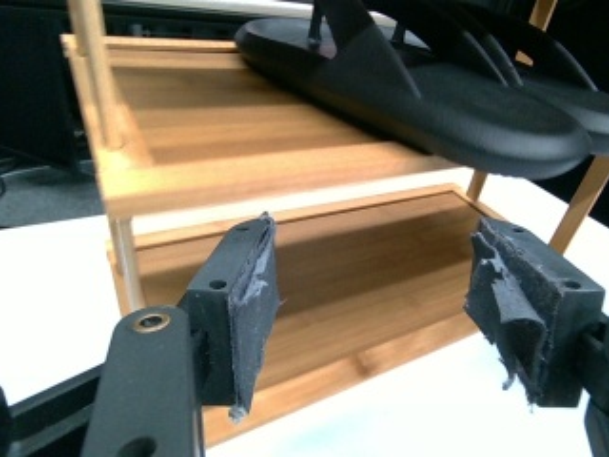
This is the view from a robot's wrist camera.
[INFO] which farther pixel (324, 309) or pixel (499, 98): Pixel (324, 309)
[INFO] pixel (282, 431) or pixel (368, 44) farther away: Pixel (282, 431)
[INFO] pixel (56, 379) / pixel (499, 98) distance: 33 cm
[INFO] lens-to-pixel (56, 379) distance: 30 cm
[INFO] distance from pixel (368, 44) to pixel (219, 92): 10 cm
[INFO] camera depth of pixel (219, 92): 26 cm
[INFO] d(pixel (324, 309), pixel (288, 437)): 12 cm
